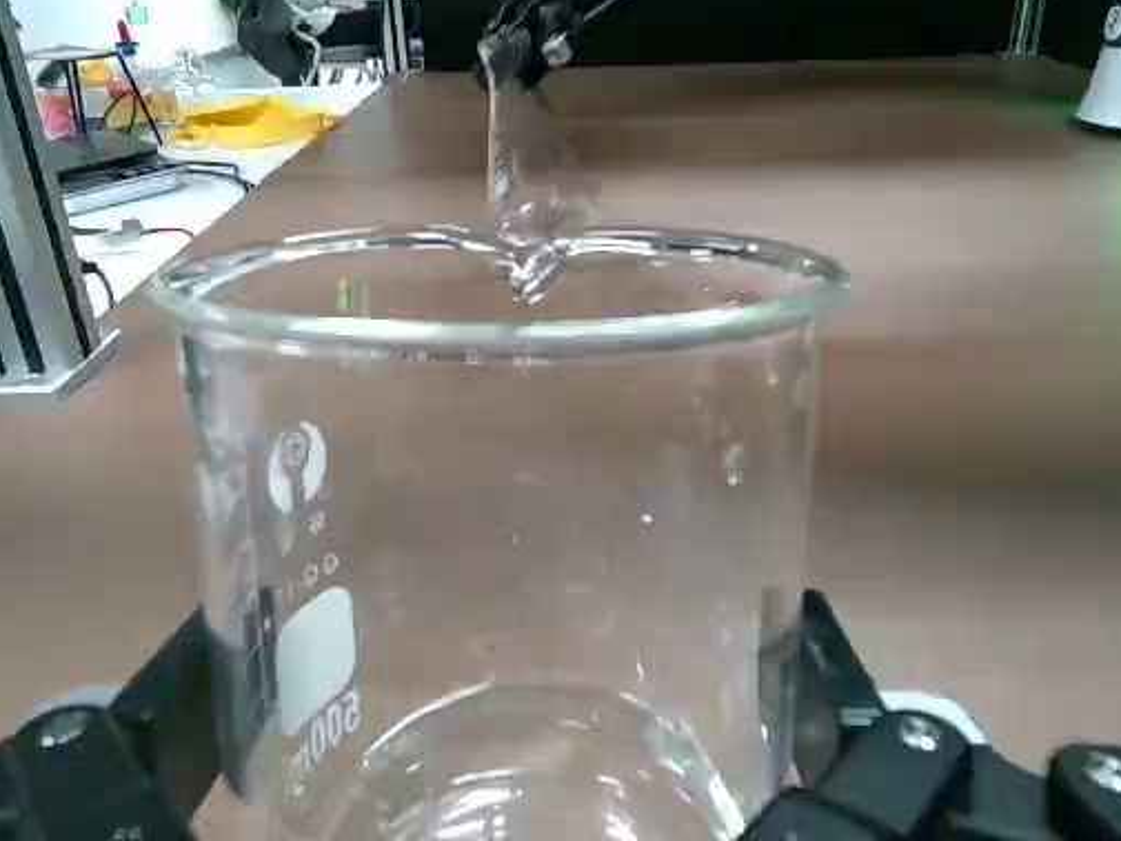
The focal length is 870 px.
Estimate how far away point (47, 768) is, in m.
0.090
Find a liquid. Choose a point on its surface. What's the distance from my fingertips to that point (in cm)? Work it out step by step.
Where the fingertips would meet: pixel (524, 600), depth: about 15.6 cm
Liquid: pixel (493, 762), depth: about 14.0 cm
Ahead = object depth - fingertip depth = 14.0 - 15.6 = -1.6 cm
Right of the fingertips: about -0.4 cm
Down from the fingertips: about 2.2 cm
Total distance = sqrt(ahead^2 + right^2 + down^2) = sqrt((-1.6)^2 + (-0.4)^2 + 2.2^2) = 2.7 cm
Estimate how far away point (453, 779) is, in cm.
13.9
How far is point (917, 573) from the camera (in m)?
0.331
